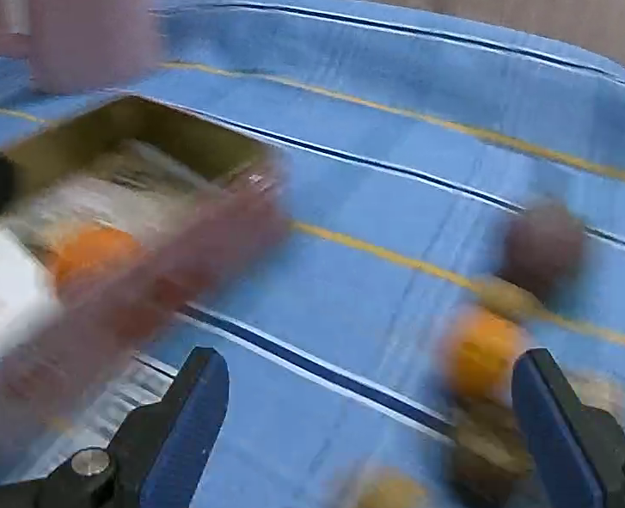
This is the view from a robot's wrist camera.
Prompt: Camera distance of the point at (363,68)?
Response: Depth: 41.0 cm.

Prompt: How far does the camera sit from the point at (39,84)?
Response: The depth is 43.7 cm.

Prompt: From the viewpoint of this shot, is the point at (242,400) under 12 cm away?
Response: No

